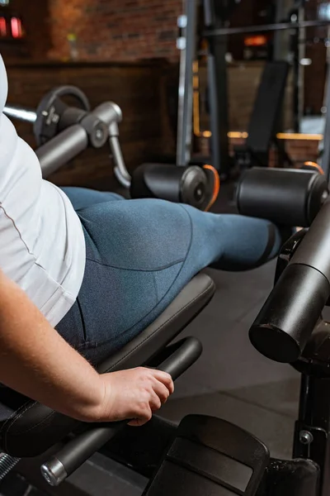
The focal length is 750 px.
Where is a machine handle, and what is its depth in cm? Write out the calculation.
Location: (112, 428)
Endpoints: (46, 479), (200, 342)
Size in pixels = sqrt((200 - 46)**2 + (479 - 342)**2) = 206 px
Actual size ~ 35.6 cm
Depth = focal length * actual size / size in pixels = 750 * 35.6 / 206 = 129.6 cm
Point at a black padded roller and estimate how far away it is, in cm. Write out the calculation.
Location: (172, 183)
Endpoints: (132, 178), (212, 189)
Size in pixels = sqrt((212 - 132)**2 + (189 - 178)**2) = 81 px
Actual size ~ 19.5 cm
Depth = focal length * actual size / size in pixels = 750 * 19.5 / 81 = 180.6 cm
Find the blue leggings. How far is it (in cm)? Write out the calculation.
Location: (149, 262)
Endpoints: (57, 326), (266, 221)
Size in pixels = sqrt((266 - 57)**2 + (326 - 221)**2) = 234 px
Actual size ~ 42.6 cm
Depth = focal length * actual size / size in pixels = 750 * 42.6 / 234 = 136.5 cm
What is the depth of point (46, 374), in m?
1.142
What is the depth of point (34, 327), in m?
1.131
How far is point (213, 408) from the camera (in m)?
2.075
